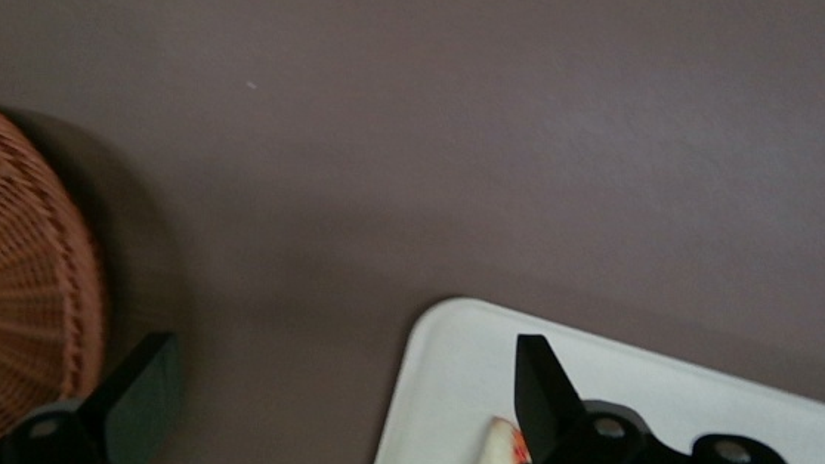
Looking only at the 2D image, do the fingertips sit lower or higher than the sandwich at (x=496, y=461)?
Higher
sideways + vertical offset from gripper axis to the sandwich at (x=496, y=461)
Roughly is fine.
Right 3 inches, down 6 inches
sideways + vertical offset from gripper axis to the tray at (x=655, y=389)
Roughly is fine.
Right 6 inches, down 4 inches
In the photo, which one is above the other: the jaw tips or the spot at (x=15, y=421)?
The jaw tips
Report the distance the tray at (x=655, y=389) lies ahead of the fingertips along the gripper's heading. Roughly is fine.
6 inches
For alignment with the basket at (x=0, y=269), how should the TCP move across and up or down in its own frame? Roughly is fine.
Left 9 inches, down 2 inches
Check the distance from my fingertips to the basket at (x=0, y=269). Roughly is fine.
12 inches
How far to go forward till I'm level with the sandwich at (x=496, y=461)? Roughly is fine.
6 inches
